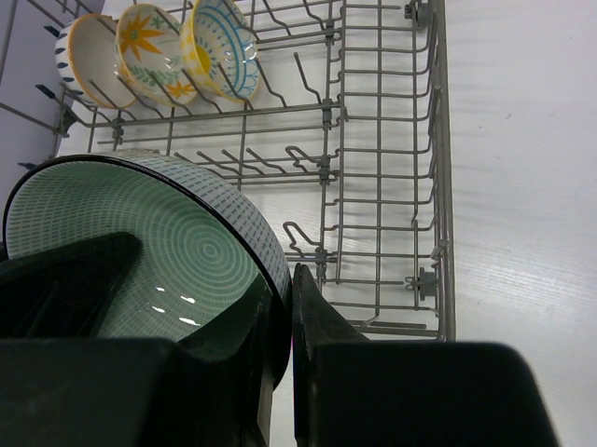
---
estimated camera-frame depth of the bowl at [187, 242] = 172mm
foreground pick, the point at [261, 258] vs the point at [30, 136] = the point at [261, 258]
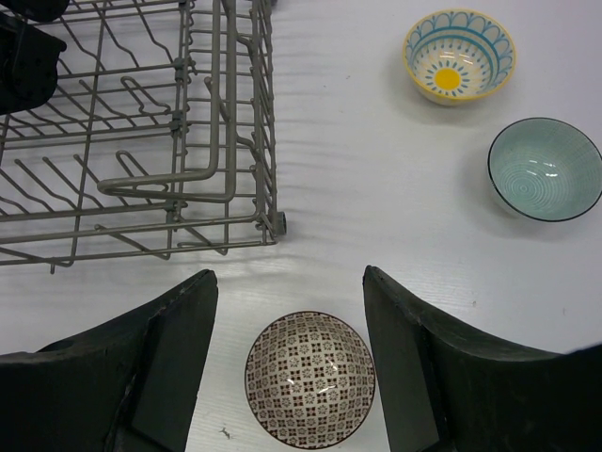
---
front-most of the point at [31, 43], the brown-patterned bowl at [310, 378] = the point at [31, 43]
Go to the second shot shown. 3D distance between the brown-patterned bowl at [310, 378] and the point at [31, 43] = 378mm
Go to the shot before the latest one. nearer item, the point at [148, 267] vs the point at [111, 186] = the point at [111, 186]
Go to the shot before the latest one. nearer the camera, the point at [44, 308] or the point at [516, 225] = the point at [44, 308]
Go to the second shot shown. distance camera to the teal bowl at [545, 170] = 401mm
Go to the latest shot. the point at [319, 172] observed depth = 444mm
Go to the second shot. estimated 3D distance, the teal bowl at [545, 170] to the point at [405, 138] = 155mm
